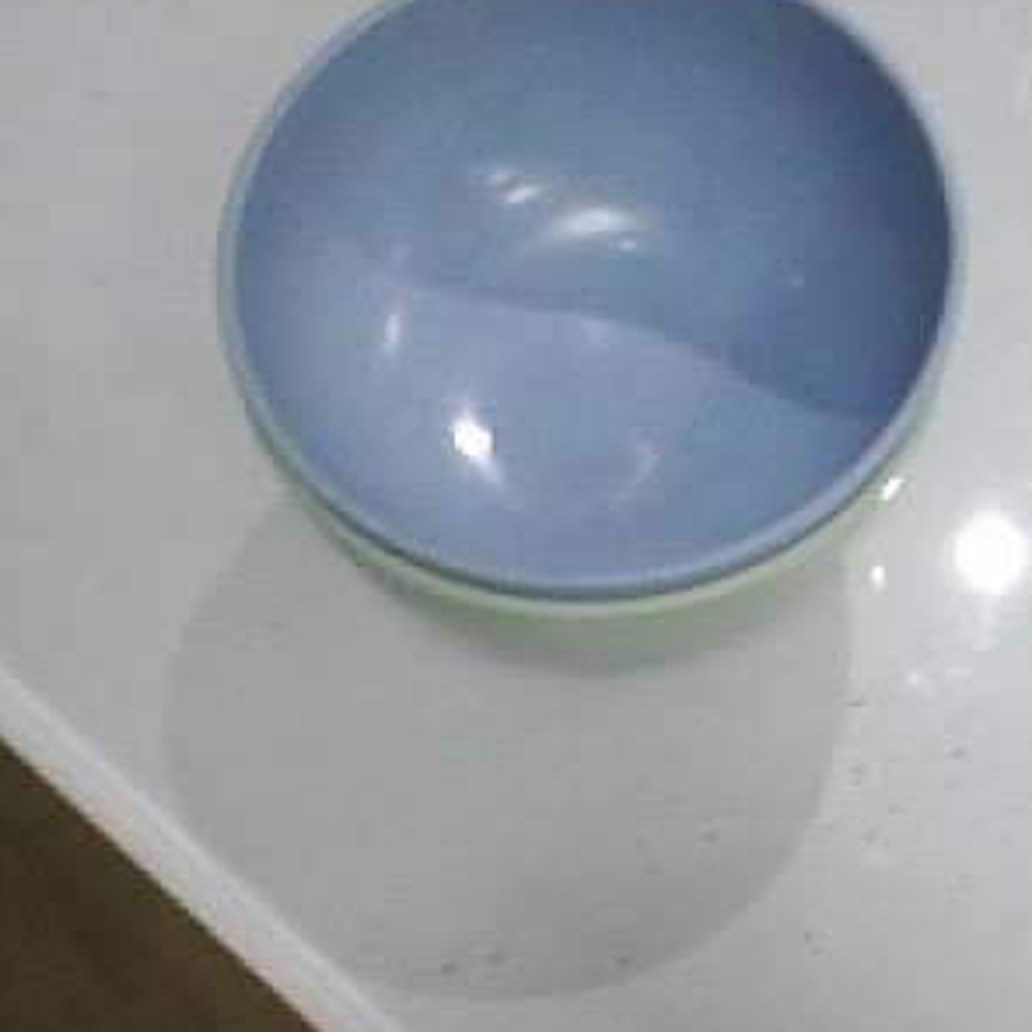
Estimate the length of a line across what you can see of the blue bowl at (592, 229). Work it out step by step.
Physical size ≈ 13.3 cm
Edges: (222, 278), (953, 278)
Apparent size = 953 - 222 = 731 px
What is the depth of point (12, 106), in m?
0.422
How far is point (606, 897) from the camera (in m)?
0.340
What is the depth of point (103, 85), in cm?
42.6
